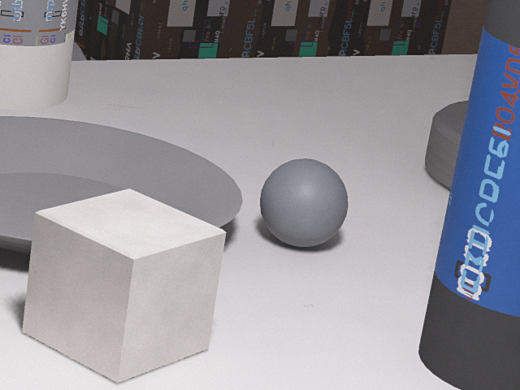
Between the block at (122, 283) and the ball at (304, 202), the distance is 180 millimeters.
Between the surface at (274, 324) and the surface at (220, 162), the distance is 221 millimeters.
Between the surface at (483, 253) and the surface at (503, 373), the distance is 52 millimeters.
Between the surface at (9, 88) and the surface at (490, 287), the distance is 393 millimeters.
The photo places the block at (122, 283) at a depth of 614 millimeters.
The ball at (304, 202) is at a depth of 775 millimeters.
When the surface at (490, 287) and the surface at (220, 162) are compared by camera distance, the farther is the surface at (220, 162).
